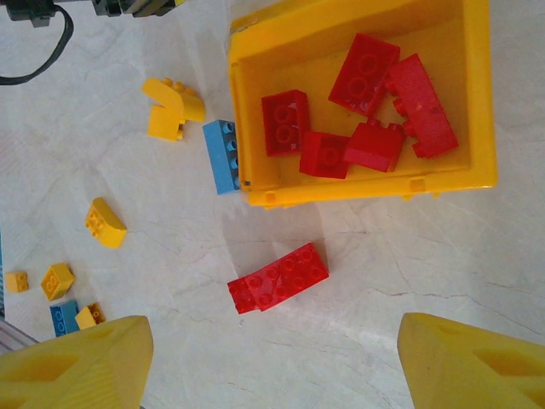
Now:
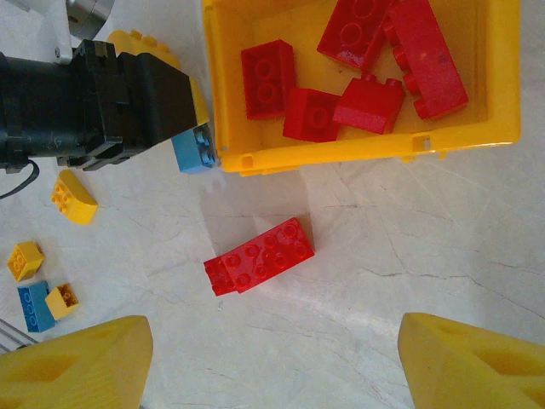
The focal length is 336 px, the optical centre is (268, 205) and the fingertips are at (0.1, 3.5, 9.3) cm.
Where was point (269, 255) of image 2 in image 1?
[288, 277]
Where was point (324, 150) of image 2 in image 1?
[335, 189]
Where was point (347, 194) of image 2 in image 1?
[357, 222]
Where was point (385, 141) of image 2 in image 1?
[387, 182]
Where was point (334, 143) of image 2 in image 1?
[343, 182]
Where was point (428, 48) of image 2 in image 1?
[423, 101]
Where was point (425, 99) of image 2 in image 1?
[421, 143]
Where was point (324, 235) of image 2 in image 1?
[337, 258]
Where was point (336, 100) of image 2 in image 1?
[346, 142]
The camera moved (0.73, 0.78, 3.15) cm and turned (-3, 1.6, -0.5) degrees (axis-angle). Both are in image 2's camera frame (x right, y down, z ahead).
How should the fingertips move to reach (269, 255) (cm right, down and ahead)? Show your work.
Same point in image 1: (288, 277)
Lens distortion: small
Corrected for the turn = (288, 277) rotated by (3, -1.6, 0.5) degrees = (278, 259)
Disparity in x = 278 - 269 = 9 px, too small to triangulate
Estimated depth: about 24.3 cm
Right of the camera = (x - centre x) * depth / focal length = (269 - 268) * 24.3 / 336 = 0.1 cm
Down from the camera = (y - centre y) * depth / focal length = (255 - 205) * 24.3 / 336 = 3.6 cm
Offset = (right, down, depth) - fingertips = (0.1, 3.6, 24.3) - (0.1, 3.5, 9.3) = (0.0, 0.1, 15.0) cm
Would the fingertips close on that exact spot? no
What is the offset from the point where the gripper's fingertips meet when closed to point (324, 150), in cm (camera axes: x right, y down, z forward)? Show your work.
Same point in image 1: (335, 189)
Lens distortion: small
Corrected for the turn = (335, 189) rotated by (3, -1.6, 0.5) degrees = (326, 172)
Disparity in y = 172 - 150 = 22 px
Pixels from centre = 172 - 205 = -33 px
Depth = (focal length * move down - pixels from centre * move ahead) / disparity = (336 * 0.78 - (-33) * 3.15) / 22 = (262.08 - (-103.95)) / 22 = 366.03 / 22 = 16.6 cm
Right of the camera = (x - centre x) * depth / focal length = (324 - 268) * 16.6 / 336 = 2.8 cm
Down from the camera = (y - centre y) * depth / focal length = (150 - 205) * 16.6 / 336 = -2.7 cm
Offset = (right, down, depth) - fingertips = (2.8, -2.7, 16.6) - (0.1, 3.5, 9.3) = (2.7, -6.2, 7.3) cm
Would the fingertips close on that exact spot? no
